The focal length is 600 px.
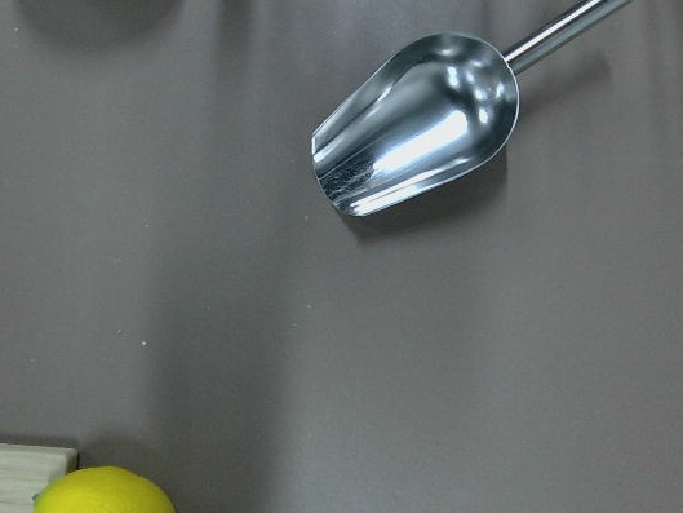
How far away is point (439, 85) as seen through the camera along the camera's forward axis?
40.1 centimetres

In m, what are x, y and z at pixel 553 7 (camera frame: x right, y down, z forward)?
(0.158, -0.185, 0.436)

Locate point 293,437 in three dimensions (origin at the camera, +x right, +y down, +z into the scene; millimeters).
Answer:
(-32, 122, 408)

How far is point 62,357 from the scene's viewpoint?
42.2cm

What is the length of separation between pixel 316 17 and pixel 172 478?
34.4 centimetres

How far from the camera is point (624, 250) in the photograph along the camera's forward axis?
0.412 metres

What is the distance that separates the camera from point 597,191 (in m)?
0.418

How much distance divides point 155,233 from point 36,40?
17.9 cm

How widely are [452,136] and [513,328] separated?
0.138 m

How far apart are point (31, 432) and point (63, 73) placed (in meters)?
0.261

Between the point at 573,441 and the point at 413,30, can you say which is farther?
the point at 413,30

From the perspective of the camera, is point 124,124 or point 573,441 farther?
point 124,124

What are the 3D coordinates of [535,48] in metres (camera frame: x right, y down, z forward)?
(0.126, -0.136, 0.383)

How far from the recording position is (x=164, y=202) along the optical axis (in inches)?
16.99

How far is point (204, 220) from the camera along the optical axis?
16.87 inches

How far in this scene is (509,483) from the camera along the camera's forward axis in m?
0.398

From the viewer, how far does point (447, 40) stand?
1.286 feet

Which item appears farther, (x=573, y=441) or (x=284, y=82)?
(x=284, y=82)

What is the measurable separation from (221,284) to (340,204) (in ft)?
0.331

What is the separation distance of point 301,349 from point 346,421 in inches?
2.25

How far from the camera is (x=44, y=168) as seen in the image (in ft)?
1.440
